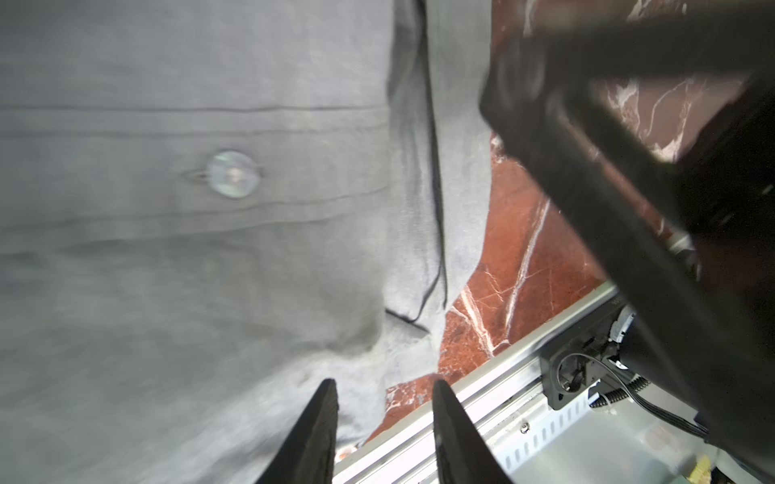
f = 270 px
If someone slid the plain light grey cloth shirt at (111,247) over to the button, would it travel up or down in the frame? up
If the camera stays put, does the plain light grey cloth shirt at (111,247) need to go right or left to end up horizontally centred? right
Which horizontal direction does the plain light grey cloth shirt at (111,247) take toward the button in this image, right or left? right
